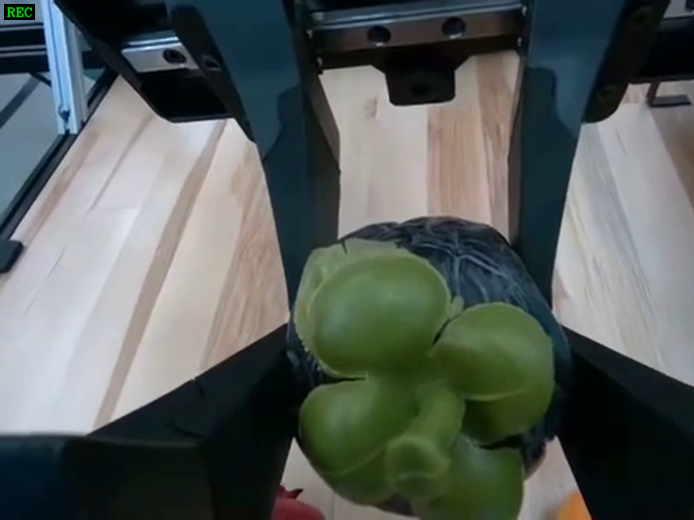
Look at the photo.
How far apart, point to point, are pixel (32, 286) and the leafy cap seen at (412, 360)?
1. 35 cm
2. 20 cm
1
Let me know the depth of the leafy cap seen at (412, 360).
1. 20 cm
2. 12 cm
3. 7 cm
3
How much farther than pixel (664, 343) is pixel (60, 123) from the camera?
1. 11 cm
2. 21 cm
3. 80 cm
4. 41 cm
2
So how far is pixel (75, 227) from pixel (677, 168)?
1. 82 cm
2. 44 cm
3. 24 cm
2
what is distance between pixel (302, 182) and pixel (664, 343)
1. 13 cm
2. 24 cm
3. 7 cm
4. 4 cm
2
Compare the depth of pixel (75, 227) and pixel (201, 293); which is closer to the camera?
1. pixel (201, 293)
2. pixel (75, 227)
1
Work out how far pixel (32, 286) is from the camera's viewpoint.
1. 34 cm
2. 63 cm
1
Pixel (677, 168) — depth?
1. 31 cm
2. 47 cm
1
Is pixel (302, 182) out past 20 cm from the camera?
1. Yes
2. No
2
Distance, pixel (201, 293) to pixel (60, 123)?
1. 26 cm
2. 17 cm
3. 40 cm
1
